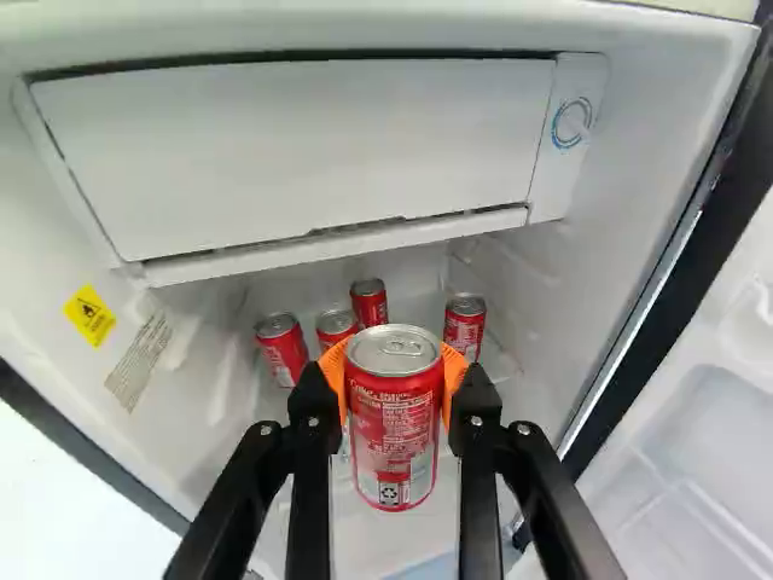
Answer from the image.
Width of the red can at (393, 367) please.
I'd estimate 47 millimetres.

